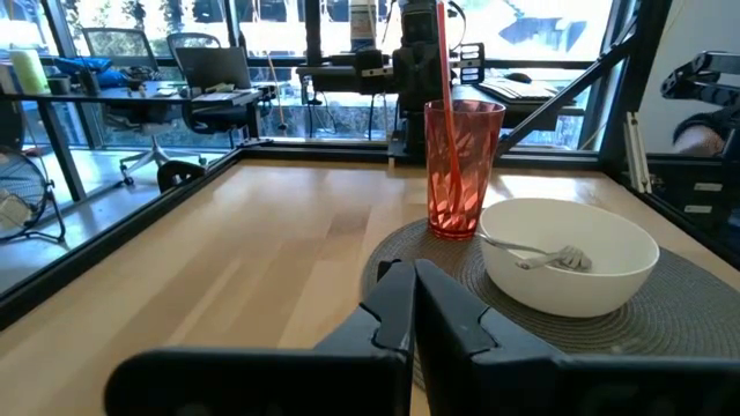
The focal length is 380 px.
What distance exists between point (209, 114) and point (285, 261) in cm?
252.0

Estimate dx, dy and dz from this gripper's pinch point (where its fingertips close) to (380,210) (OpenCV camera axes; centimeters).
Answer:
(0.1, -2.1, 45.3)

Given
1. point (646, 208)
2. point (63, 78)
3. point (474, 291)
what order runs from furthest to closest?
point (63, 78)
point (646, 208)
point (474, 291)

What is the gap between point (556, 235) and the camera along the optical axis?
42.8 cm

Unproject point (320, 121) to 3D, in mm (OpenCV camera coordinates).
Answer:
(-448, -765, 3181)

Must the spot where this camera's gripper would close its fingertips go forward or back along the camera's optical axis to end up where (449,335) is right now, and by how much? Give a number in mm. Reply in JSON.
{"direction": "back", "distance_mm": 42}

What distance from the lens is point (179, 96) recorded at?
6.805 feet

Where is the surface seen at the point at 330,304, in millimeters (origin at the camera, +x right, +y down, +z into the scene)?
(-42, 90, 363)

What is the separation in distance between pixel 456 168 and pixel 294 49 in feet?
10.427

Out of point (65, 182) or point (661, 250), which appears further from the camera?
point (65, 182)

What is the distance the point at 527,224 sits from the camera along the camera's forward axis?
0.429 m

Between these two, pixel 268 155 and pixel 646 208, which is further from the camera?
pixel 268 155

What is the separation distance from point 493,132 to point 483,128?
16mm

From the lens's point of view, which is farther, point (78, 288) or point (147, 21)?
point (147, 21)

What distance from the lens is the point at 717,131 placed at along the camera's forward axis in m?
0.727

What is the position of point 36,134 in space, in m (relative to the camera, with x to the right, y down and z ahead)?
(-2.718, -0.624, 2.985)

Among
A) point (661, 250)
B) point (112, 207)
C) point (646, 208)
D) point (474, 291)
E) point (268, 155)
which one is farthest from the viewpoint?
point (112, 207)

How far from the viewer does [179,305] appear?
1.179 feet

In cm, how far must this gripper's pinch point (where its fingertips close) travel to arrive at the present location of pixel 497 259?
25.7

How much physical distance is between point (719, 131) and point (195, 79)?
2.407 m

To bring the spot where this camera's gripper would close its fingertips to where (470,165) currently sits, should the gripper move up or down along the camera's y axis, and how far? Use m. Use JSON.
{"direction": "up", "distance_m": 0.070}

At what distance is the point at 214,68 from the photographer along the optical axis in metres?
2.230

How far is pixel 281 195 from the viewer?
616 millimetres

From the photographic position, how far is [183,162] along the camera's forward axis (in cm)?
64.9

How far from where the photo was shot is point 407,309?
73 millimetres

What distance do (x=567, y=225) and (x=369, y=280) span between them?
0.770ft

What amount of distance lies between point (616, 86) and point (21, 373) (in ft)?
2.899
